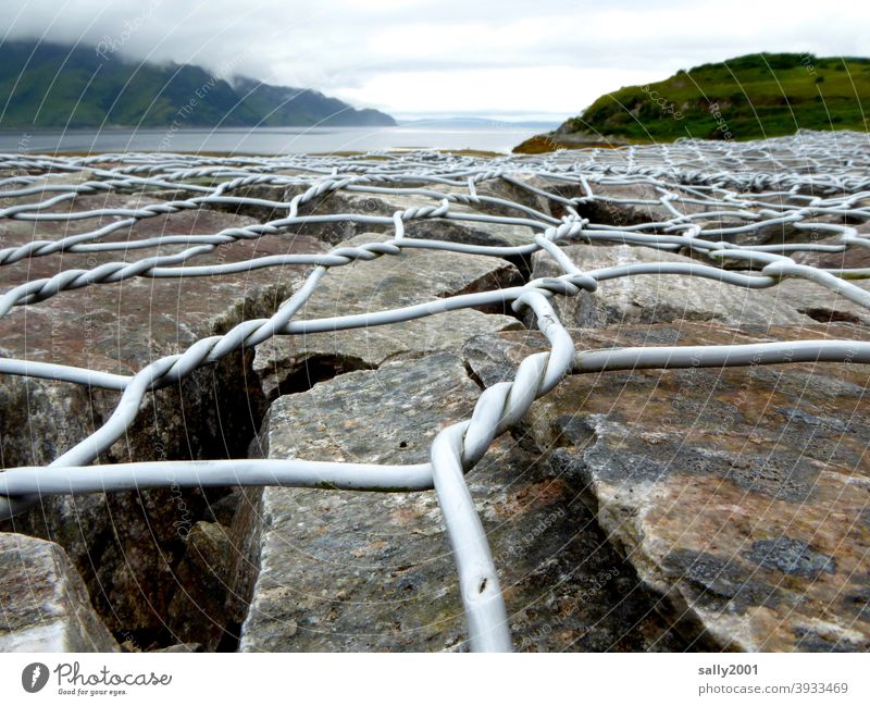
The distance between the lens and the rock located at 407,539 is 184 millimetres.
